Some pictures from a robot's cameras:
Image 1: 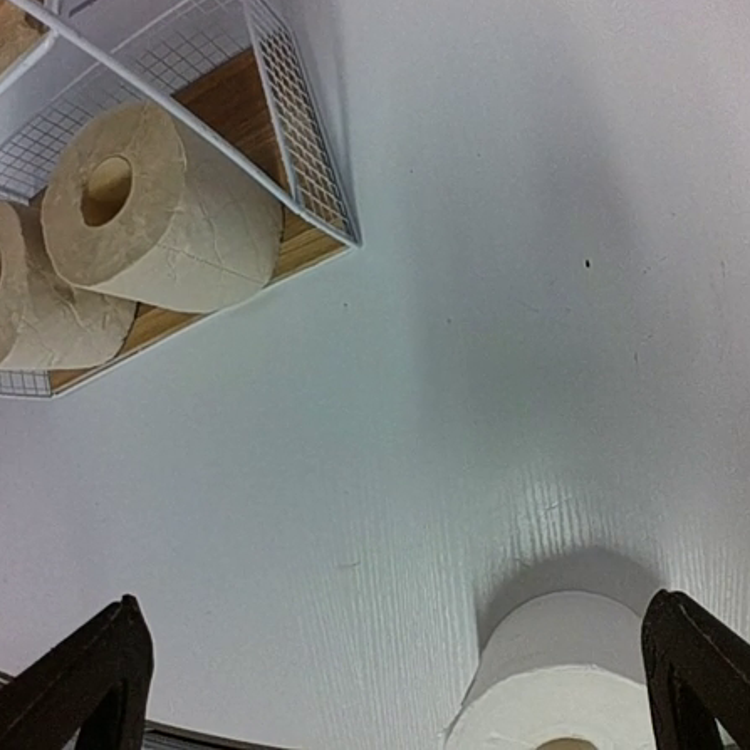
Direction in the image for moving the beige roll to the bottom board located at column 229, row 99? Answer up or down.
Up.

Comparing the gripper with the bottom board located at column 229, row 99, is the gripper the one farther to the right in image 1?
Yes.

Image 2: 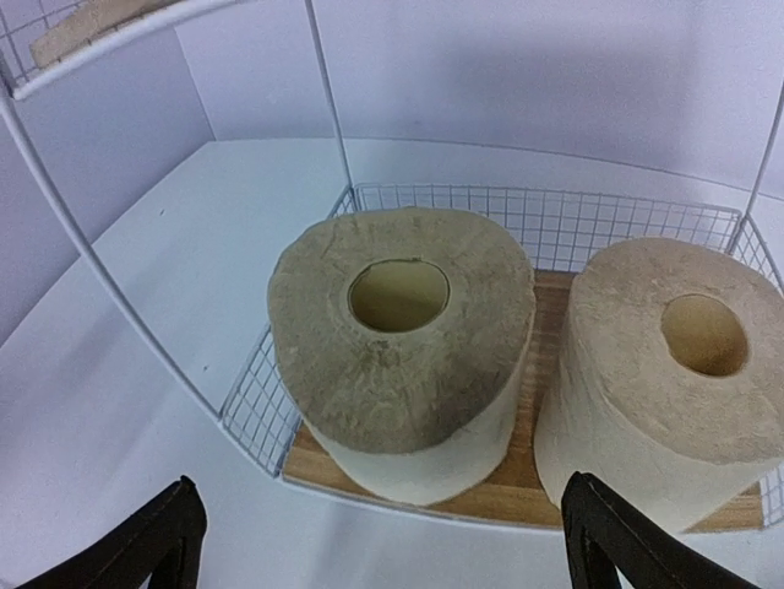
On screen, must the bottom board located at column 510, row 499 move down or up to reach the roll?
Up.

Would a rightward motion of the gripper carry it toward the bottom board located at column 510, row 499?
Yes.

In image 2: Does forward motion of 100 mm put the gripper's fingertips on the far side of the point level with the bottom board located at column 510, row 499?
Yes.

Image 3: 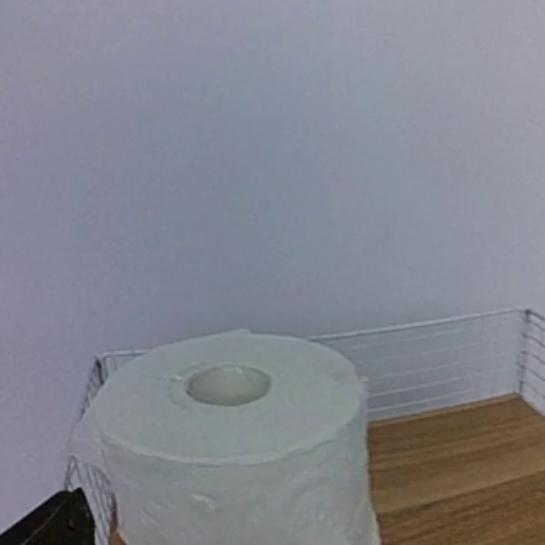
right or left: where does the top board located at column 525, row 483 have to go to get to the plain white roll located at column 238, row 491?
Left.

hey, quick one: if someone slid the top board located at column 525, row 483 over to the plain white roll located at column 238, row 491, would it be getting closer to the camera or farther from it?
Closer.

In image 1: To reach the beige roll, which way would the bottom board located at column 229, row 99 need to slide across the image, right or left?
Left.

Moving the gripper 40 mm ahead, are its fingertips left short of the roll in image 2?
Yes.

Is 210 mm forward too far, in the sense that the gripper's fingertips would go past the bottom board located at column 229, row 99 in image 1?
No.

